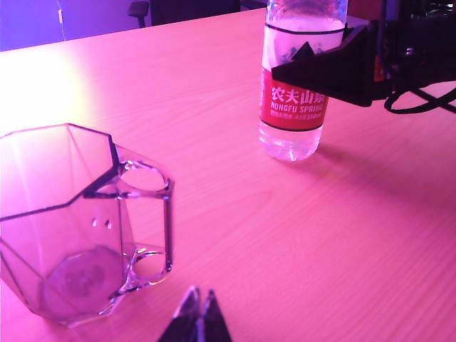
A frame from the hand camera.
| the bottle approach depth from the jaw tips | 227 mm |
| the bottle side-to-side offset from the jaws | Right by 62 mm |
